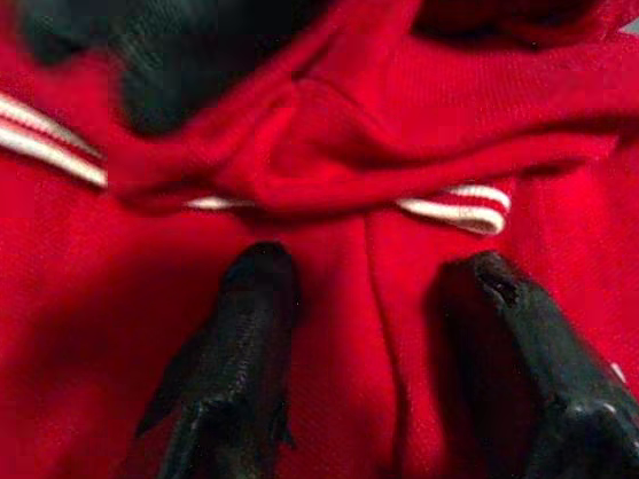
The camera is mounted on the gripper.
Which is the far one, the spot at (211, 127) or the spot at (483, 49)? Reply in plain English.
=> I'd go with the spot at (483, 49).
how far away is the spot at (13, 188) from the camera in this shot
Report lengths in centimetres. Reply in plain English.
=> Close to 10.7 cm.
distance camera the spot at (546, 174)
Report lengths in centimetres. Reply in plain English.
=> The spot at (546, 174) sits about 10.6 cm away.
